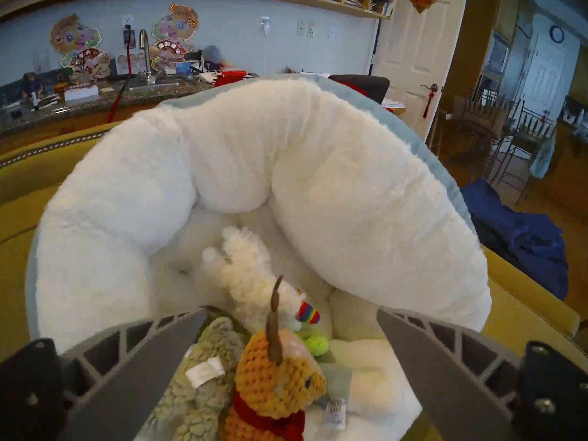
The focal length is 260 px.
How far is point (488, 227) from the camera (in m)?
2.00
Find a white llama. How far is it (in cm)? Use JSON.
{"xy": [248, 267], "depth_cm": 31.6}
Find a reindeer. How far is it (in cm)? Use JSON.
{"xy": [267, 399], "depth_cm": 17.9}
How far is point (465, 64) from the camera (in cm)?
252.8
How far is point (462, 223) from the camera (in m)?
0.28
